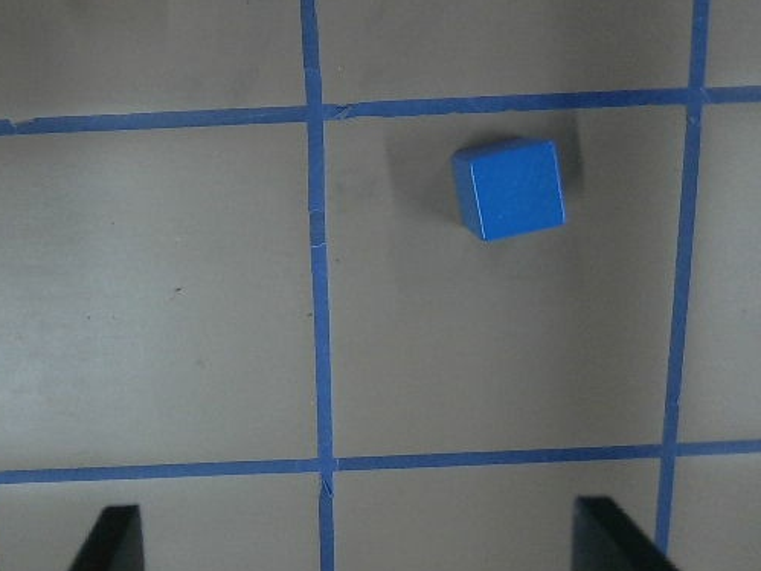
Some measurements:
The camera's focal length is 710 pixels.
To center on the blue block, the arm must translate right.
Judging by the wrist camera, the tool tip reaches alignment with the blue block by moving up.
